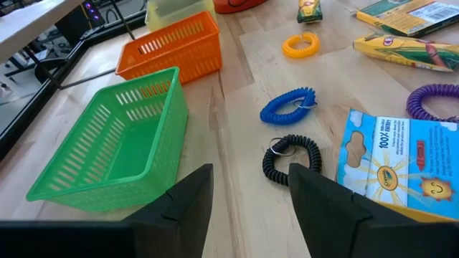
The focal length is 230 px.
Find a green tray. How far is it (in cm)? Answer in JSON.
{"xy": [110, 170], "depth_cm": 25.8}
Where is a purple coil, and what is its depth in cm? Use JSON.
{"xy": [432, 89], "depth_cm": 20.2}
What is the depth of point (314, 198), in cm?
8.1
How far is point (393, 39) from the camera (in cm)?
23.7
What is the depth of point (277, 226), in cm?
16.9
